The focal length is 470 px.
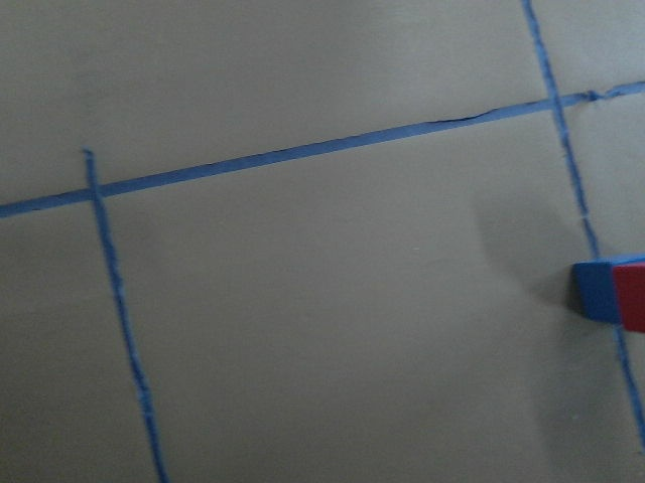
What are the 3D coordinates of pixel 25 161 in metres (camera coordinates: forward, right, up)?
(0.371, -0.236, 0.066)

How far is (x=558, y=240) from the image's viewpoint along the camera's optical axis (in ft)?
1.327

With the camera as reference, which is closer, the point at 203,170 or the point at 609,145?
the point at 203,170

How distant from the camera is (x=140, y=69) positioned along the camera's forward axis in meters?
0.383

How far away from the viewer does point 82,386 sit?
0.364m

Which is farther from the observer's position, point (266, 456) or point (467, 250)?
point (467, 250)

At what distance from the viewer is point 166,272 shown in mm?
375

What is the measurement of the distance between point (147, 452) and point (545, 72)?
1.510 feet

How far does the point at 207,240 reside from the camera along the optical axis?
0.379m

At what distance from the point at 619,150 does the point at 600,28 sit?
0.112m

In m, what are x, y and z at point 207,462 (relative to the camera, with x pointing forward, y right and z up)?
(0.368, -0.091, -0.172)

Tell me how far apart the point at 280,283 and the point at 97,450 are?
0.627 ft

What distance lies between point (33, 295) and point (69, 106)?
0.153m

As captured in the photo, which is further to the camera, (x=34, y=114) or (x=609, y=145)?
(x=609, y=145)

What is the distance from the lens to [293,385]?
0.378m

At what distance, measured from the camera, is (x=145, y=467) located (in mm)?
364

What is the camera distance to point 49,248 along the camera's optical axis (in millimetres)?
368

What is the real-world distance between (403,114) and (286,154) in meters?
0.106

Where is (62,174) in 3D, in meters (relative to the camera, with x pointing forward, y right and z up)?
(0.373, -0.207, 0.056)

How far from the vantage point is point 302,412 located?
37.7cm

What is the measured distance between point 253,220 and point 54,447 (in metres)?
0.232
